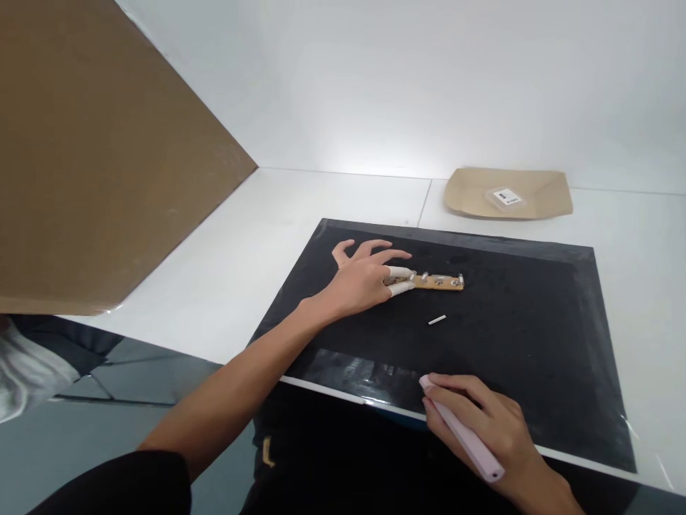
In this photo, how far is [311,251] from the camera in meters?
0.41

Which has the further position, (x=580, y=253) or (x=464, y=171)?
(x=464, y=171)

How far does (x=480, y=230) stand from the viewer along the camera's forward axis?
0.34 meters

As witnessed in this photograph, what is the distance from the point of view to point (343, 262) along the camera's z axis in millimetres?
305

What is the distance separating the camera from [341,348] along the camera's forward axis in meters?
0.30

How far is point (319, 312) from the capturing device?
0.26 m

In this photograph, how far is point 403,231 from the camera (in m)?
0.38

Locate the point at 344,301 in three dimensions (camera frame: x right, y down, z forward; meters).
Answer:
(0.003, 0.066, 0.259)

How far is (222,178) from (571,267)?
25.81 inches

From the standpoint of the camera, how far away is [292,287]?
1.232 ft

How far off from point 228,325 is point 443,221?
40.2 cm

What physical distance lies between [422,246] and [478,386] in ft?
0.80

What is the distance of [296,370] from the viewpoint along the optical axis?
305mm

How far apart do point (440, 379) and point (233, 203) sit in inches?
21.30

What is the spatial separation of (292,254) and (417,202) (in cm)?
25.9

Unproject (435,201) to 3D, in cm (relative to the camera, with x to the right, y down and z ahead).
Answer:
(17.2, -13.7, 39.6)

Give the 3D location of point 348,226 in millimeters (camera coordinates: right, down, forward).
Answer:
(11, -76, 418)

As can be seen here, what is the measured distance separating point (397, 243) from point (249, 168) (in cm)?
42.0

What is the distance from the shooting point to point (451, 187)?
37.5 centimetres

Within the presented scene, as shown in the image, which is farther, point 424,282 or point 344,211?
point 344,211
